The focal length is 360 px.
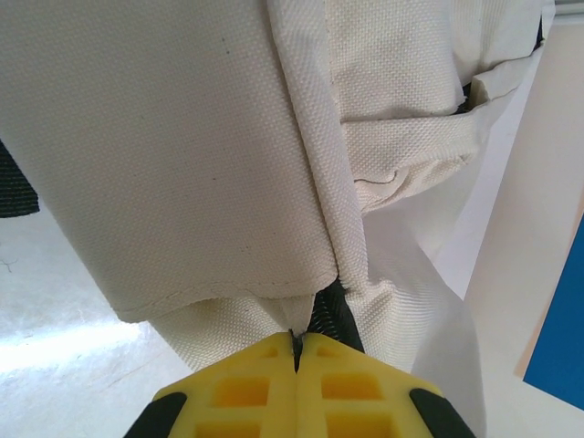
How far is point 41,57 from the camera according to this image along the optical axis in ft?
0.24

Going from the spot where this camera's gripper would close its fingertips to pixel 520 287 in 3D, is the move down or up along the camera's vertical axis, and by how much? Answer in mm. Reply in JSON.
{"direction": "down", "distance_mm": 91}

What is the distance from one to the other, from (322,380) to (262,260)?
3.2 centimetres

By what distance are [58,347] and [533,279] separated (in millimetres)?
720

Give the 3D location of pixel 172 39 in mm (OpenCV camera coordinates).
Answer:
(-25, -38, 75)

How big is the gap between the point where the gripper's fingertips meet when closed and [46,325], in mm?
96

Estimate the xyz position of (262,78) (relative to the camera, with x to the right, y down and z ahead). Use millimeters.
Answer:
(-6, -29, 74)

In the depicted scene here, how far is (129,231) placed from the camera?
0.09m

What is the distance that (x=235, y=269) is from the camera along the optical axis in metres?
0.09

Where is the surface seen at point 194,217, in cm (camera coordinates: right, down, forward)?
(-2.4, 0.0, 8.8)

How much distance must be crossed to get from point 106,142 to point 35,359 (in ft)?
0.32

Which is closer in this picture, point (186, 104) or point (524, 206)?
point (186, 104)

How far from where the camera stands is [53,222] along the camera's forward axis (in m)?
0.12

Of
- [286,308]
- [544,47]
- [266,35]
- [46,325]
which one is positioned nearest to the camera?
[266,35]

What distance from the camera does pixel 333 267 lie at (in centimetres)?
8.7

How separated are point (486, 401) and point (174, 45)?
818mm

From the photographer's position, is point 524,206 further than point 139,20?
Yes

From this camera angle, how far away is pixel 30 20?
0.231 feet

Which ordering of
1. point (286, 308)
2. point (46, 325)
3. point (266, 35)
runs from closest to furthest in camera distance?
point (266, 35), point (286, 308), point (46, 325)

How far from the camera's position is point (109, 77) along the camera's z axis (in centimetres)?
7.6

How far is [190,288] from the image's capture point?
9.3cm

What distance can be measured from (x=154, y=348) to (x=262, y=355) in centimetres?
11.0

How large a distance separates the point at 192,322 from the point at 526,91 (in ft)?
2.28

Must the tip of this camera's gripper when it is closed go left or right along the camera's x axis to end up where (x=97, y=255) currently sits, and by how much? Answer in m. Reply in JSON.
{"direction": "left", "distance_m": 0.051}

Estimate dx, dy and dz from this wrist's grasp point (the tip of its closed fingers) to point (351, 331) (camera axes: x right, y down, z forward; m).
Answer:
(0.014, -0.005, 0.000)

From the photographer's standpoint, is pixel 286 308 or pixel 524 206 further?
pixel 524 206

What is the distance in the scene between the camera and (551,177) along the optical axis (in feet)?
2.02
